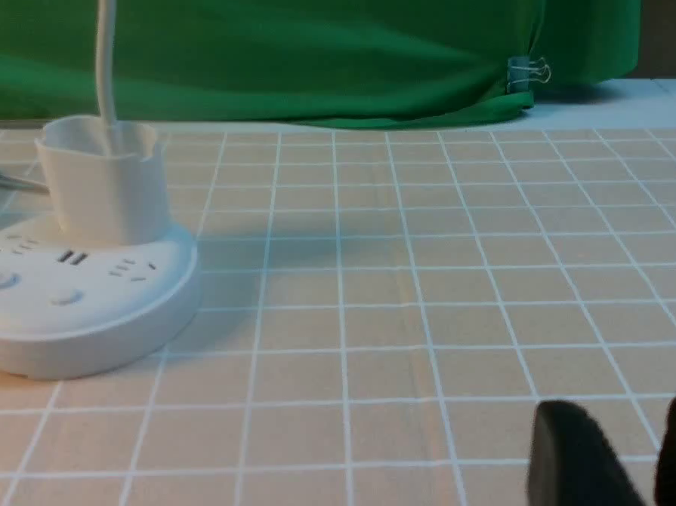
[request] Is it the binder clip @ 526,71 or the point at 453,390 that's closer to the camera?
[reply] The point at 453,390.
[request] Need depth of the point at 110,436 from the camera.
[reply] ~0.323 m.
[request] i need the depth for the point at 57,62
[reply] ~0.601 m.
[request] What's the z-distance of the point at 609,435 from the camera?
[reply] ~0.320 m.
